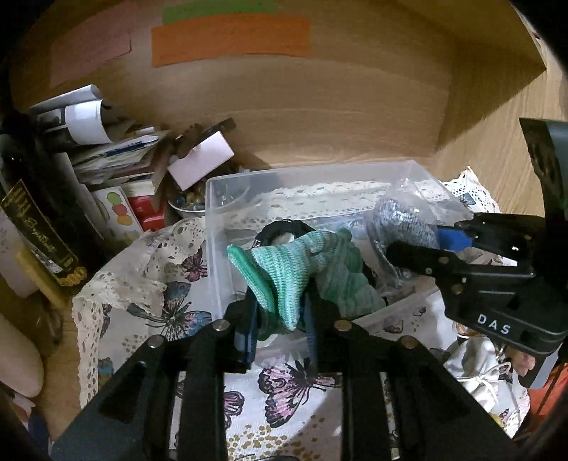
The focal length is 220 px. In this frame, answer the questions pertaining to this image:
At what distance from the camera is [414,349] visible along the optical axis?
5.8 centimetres

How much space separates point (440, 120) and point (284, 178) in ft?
1.287

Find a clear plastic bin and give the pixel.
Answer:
(220,227)

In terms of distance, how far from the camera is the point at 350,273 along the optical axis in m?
0.136

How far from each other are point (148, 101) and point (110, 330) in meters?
0.270

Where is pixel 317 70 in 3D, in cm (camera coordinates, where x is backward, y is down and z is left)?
(-24.2, -22.0, -4.6)

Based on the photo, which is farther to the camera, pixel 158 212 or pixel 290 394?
pixel 158 212

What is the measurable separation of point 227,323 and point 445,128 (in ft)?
1.682

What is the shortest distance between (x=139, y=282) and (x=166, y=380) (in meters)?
0.132

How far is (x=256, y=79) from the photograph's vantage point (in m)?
0.234

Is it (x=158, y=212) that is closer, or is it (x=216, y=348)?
(x=216, y=348)

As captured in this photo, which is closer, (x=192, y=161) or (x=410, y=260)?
(x=410, y=260)

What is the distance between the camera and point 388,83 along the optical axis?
0.269 m

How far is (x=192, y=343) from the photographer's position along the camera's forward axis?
6.6cm

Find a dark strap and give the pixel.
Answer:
(280, 227)

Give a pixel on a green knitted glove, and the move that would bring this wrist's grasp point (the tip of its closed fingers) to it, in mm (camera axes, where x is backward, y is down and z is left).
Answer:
[302, 270], offset (25, -15, -9)

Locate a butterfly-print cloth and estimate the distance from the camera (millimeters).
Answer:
[142, 284], 154 millimeters

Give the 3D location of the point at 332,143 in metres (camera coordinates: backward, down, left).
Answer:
(-0.328, -0.138, -0.079)

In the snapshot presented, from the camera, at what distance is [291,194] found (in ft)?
0.942

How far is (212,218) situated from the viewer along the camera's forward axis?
0.159 meters

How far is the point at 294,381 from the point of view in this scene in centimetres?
13.3
